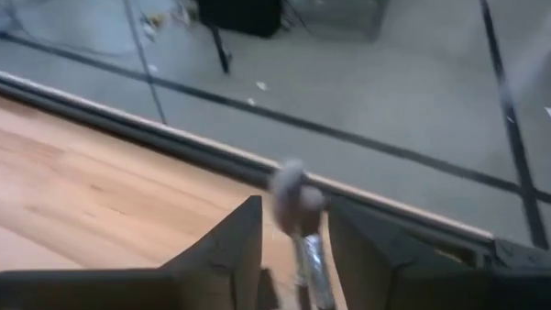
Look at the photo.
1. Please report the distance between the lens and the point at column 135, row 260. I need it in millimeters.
Approximately 250 millimeters.
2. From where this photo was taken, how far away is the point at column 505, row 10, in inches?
Approximately 116 inches.
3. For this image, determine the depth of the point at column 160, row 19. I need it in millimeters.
Approximately 2377 millimeters.
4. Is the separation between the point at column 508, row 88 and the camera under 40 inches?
Nope.
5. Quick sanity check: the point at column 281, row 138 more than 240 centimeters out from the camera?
Nope.
